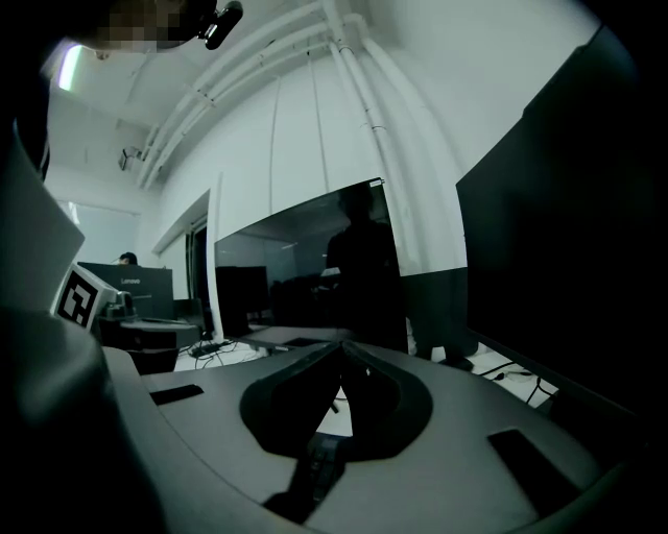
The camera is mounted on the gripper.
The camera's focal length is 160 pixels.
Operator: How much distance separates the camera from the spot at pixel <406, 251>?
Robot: 42.9 cm
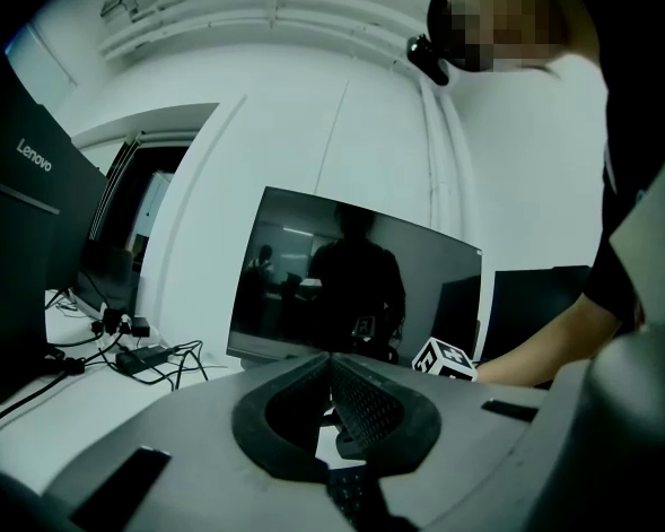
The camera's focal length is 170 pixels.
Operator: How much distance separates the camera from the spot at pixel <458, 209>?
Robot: 74.9 cm
